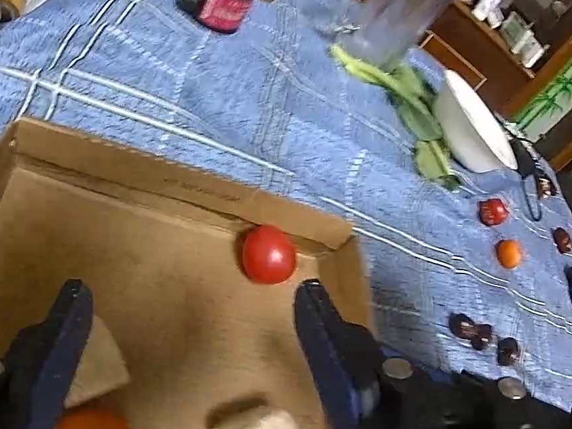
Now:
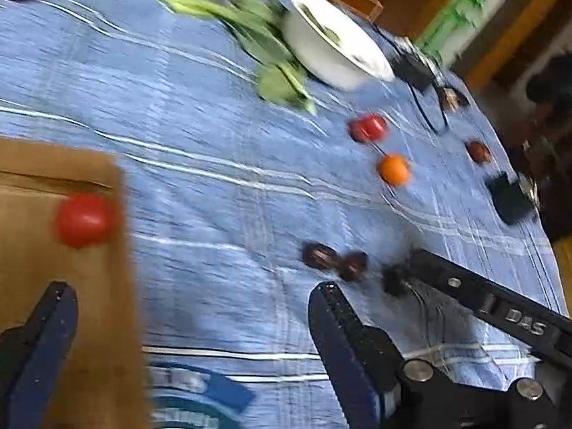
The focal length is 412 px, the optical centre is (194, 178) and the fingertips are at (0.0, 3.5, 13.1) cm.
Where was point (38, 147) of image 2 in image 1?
[284, 202]
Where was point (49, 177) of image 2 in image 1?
[288, 232]
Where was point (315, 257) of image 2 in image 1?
[462, 327]
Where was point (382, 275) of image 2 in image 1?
[497, 346]
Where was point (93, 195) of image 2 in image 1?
[321, 256]
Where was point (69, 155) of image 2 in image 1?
[313, 214]
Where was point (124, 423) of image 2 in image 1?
out of view
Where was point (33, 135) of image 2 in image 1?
[265, 186]
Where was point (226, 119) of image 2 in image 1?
[400, 190]
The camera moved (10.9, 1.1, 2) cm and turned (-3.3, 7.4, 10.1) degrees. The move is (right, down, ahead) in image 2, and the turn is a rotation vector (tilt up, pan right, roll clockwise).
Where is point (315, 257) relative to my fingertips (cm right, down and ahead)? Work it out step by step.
Match in image 1: (462, 327)
Lens distortion: too large to triangulate
Depth: about 27.4 cm
Right of the camera: about 8.5 cm
Down from the camera: about 5.4 cm
Offset = (right, down, depth) - fingertips = (8.5, 5.4, 27.4) - (0.0, 3.5, 13.1) = (8.5, 1.9, 14.3) cm
Between the fingers? no
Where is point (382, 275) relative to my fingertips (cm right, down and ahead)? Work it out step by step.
Match in image 1: (497, 346)
Lens distortion: too large to triangulate
Depth: about 29.8 cm
Right of the camera: about 15.0 cm
Down from the camera: about 7.7 cm
Offset = (right, down, depth) - fingertips = (15.0, 7.7, 29.8) - (0.0, 3.5, 13.1) = (15.0, 4.2, 16.7) cm
Between the fingers? no
